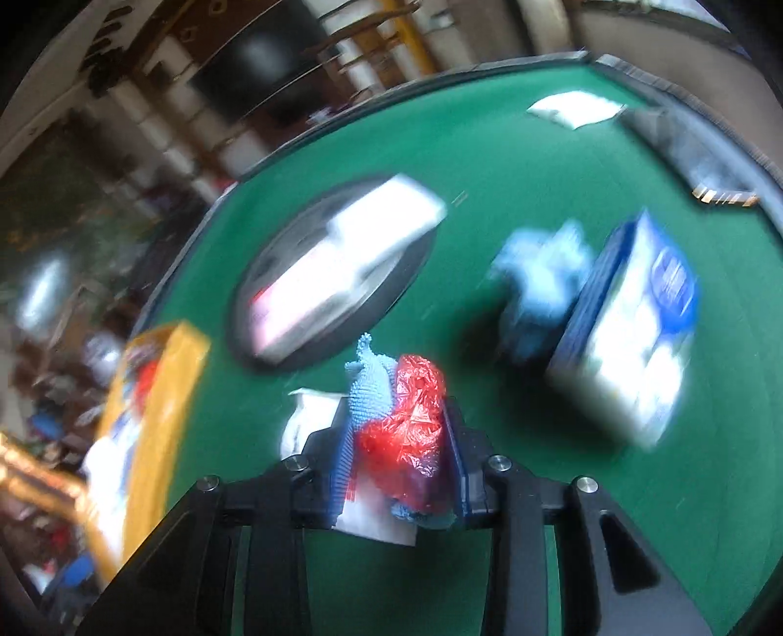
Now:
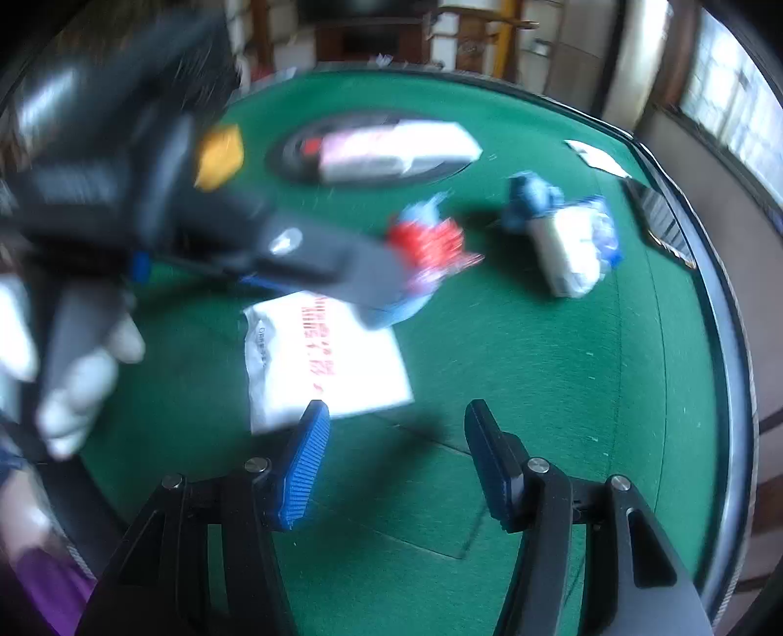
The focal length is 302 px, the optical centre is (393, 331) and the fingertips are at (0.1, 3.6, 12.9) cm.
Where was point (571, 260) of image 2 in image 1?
[639, 409]
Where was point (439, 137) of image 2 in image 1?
[380, 219]
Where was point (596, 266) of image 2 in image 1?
[678, 364]
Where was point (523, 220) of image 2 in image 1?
[543, 344]
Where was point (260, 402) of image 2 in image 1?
out of view
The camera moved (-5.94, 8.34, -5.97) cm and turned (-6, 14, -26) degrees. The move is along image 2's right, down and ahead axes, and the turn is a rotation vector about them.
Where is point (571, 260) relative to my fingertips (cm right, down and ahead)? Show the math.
Match in image 1: (639, 409)
Lens distortion: too large to triangulate
Estimated depth: about 14.8 cm
Right of the camera: about 10.3 cm
Down from the camera: about -4.1 cm
Offset = (right, down, depth) - fingertips = (10.3, -4.1, 14.8) - (0.1, 3.6, 12.9) = (10.2, -7.7, 1.9) cm
Would closing now pinch that exact spot? no
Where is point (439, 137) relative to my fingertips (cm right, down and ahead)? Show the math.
Match in image 1: (380, 219)
Lens distortion: too large to triangulate
Estimated depth: about 25.3 cm
Right of the camera: about 4.6 cm
Down from the camera: about -19.3 cm
Offset = (right, down, depth) - fingertips = (4.6, -19.3, 25.3) - (0.1, 3.6, 12.9) = (4.5, -22.9, 12.4) cm
Would closing now pinch that exact spot? no
